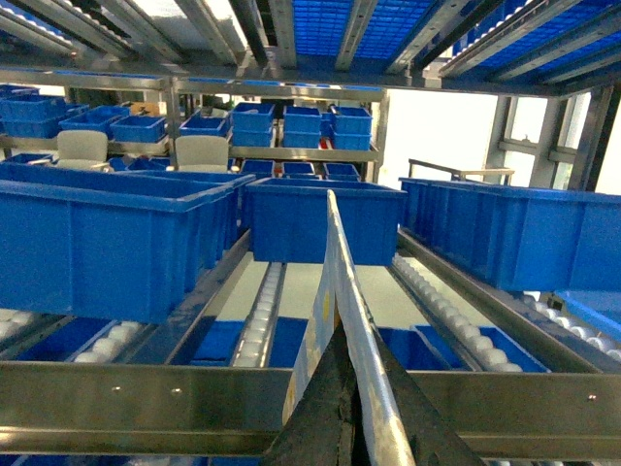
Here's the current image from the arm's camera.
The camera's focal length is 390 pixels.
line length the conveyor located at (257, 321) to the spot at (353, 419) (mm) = 512
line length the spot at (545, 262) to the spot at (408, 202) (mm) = 543
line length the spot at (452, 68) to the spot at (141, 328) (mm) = 996
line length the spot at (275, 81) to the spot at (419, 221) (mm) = 576
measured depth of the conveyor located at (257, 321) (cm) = 57.5
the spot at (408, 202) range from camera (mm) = 1150
